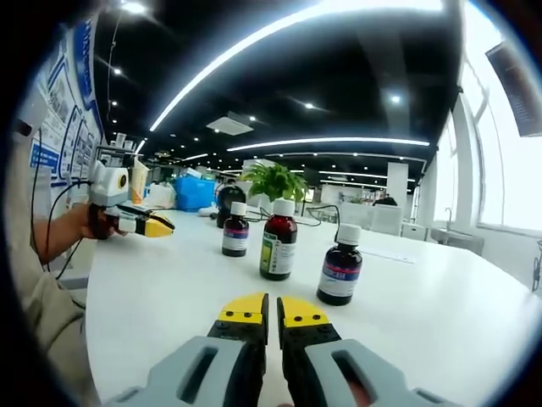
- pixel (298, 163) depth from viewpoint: 5.471 m
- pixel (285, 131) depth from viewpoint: 4.224 m
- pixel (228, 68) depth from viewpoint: 2.137 m
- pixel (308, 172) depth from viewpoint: 4.998 m
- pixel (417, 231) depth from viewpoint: 2.147 m
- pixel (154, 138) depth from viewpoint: 4.842 m
